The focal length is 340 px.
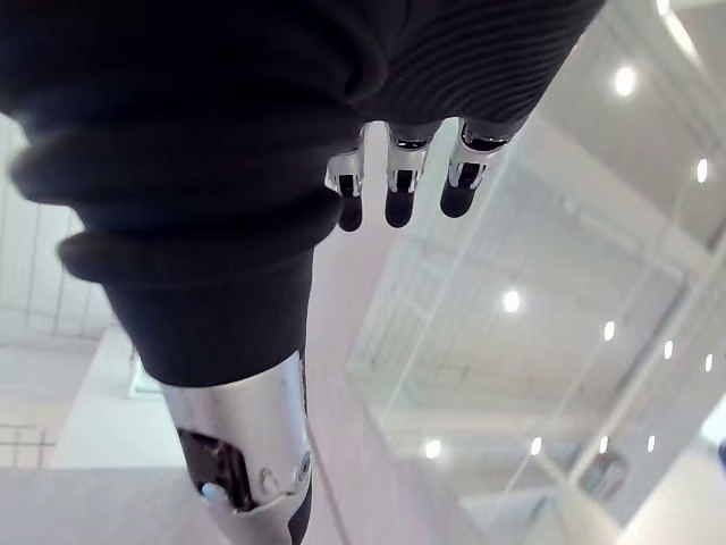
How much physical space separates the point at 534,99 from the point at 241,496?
10.6 cm

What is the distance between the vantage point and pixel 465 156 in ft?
0.452

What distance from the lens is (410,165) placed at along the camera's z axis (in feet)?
0.529

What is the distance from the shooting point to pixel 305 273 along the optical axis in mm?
61

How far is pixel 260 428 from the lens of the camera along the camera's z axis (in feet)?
0.223

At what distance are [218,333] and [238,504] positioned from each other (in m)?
0.041

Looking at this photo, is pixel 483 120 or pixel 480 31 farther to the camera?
pixel 483 120

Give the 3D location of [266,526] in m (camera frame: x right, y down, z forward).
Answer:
(-0.019, 0.052, 0.074)

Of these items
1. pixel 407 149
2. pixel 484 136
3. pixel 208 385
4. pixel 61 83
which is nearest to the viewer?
pixel 61 83

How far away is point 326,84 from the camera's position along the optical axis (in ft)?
0.148

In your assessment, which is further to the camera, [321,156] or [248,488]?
[248,488]

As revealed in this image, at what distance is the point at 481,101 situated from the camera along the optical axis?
0.232 ft

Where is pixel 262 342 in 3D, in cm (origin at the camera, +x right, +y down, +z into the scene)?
(-1.6, 1.0, 6.0)

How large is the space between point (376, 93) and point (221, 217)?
0.038 metres

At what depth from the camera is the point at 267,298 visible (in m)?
0.056

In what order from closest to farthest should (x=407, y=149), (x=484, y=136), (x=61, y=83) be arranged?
(x=61, y=83), (x=484, y=136), (x=407, y=149)

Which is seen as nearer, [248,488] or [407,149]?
[248,488]

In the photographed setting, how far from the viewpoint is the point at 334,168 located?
0.146 metres

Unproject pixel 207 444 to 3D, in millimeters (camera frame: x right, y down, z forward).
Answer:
(-28, 30, 66)

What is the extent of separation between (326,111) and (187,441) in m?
0.064

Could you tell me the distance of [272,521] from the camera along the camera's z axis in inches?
2.93

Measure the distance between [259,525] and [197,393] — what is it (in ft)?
0.116
